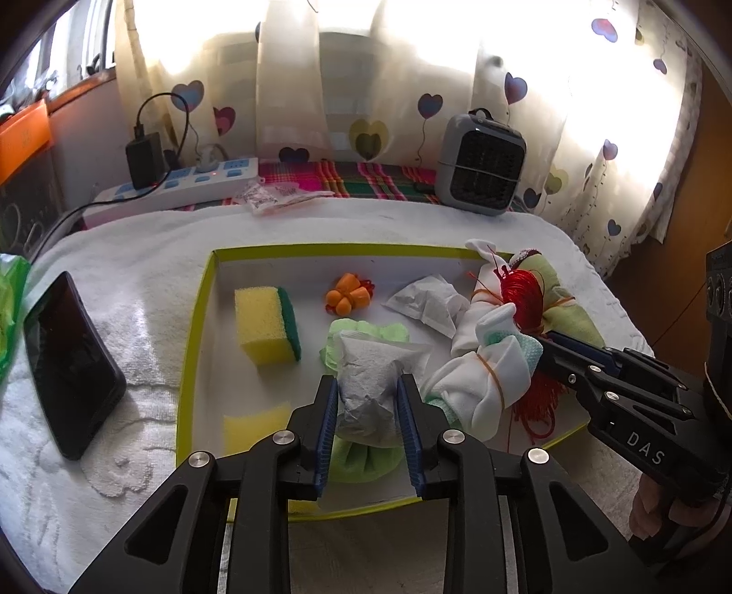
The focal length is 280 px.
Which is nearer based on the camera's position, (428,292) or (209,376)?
(209,376)

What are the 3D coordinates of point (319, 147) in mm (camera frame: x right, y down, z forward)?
(-69, -245, 370)

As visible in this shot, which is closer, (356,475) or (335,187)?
(356,475)

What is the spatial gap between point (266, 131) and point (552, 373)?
42.2 cm

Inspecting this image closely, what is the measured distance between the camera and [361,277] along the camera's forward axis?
19.3cm

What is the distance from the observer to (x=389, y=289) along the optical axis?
7.90 inches

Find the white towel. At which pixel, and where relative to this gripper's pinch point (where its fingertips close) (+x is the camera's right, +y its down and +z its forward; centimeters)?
(137, 283), offset (-17.6, -5.6, 3.5)

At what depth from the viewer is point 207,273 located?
0.145 m

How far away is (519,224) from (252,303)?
0.371 metres

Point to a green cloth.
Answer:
(369, 328)

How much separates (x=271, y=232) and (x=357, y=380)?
171 mm

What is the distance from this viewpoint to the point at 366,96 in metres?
0.324

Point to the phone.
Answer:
(68, 361)

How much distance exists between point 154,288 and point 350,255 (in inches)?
5.81

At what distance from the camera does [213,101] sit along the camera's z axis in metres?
0.264

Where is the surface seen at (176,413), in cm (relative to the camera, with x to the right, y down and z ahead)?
(-10.4, 5.7, 12.3)

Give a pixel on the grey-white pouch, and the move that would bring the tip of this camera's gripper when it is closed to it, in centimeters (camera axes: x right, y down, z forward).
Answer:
(375, 365), offset (0.5, -1.1, -1.2)

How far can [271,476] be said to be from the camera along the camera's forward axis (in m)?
0.060

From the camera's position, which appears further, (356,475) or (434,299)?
(434,299)

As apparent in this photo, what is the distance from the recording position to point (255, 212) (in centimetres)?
24.2

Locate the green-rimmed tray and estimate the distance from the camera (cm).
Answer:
(201, 292), 13.5 cm

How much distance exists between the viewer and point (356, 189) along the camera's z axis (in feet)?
1.123
